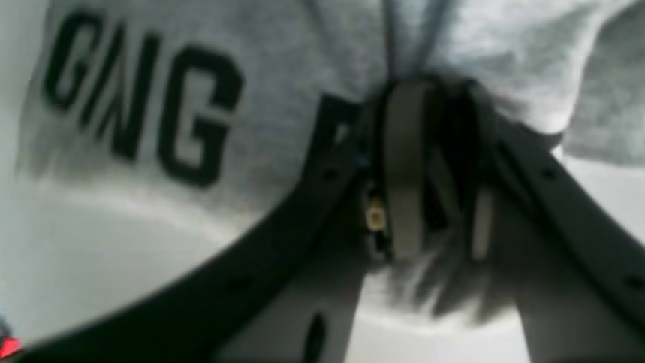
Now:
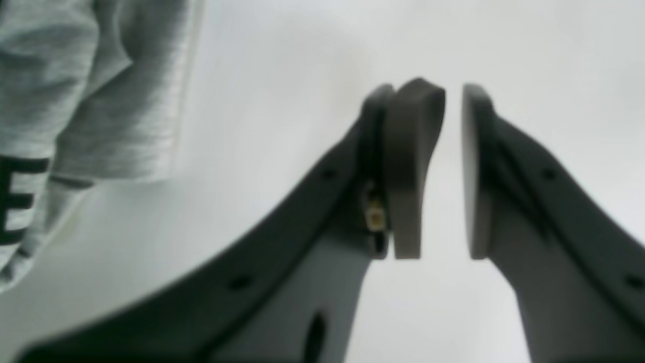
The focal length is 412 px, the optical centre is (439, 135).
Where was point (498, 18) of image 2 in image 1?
out of view
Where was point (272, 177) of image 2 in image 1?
hidden
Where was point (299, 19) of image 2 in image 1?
out of view
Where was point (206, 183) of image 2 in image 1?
hidden
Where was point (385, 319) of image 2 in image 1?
out of view
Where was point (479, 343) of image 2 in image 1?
out of view
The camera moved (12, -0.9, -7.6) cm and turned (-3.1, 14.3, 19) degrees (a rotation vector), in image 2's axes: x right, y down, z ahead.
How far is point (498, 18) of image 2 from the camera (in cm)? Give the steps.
Same point in image 1: out of view, so can't triangulate
Depth ≈ 22.8 cm
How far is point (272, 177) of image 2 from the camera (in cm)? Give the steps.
Same point in image 1: hidden, so can't triangulate
Depth ≈ 21.7 cm
